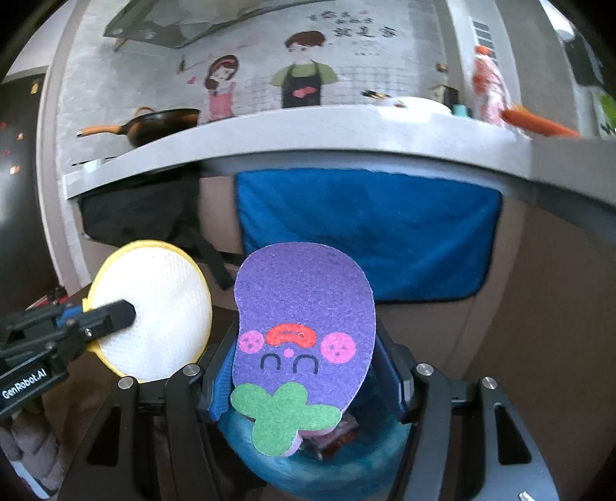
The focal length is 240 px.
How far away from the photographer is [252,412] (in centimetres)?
7.2

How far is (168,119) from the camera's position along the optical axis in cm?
60.5

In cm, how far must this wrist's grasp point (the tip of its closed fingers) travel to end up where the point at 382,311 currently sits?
24.0

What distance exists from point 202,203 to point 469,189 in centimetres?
39.9

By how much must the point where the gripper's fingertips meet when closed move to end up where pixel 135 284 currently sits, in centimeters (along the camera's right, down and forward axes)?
(-12.0, -2.0, 0.3)

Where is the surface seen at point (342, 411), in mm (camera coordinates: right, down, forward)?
(13, 53, 71)

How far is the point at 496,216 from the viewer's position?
0.224 metres

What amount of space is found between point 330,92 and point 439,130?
69.5 centimetres

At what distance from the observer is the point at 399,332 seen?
1.119 feet

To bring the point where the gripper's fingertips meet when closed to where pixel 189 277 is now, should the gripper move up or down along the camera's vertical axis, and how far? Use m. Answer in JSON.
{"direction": "up", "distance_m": 0.024}

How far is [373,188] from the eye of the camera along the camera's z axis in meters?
0.265

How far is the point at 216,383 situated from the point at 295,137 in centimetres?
26.5

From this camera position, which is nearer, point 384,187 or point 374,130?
point 374,130

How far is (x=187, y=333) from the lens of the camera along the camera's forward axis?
6.39 inches

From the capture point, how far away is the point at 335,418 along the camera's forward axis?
6.9 centimetres

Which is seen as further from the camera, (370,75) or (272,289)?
(370,75)

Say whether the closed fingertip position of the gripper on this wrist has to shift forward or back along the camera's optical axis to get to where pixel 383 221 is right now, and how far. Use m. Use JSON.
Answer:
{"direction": "forward", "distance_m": 0.145}

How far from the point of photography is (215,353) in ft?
0.278

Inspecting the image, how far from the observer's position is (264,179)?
0.307 m

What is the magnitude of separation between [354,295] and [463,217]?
8.86 inches

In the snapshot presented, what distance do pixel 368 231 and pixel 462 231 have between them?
0.122 metres

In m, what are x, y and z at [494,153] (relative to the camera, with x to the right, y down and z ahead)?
(0.212, -0.121, 0.184)

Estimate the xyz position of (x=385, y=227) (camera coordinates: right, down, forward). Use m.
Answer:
(0.096, -0.041, 0.277)

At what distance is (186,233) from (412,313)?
1.280ft

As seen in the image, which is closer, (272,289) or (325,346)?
(325,346)

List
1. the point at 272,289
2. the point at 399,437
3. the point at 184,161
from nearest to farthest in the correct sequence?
the point at 272,289 < the point at 399,437 < the point at 184,161

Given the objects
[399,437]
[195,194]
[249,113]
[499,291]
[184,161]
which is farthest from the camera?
[249,113]
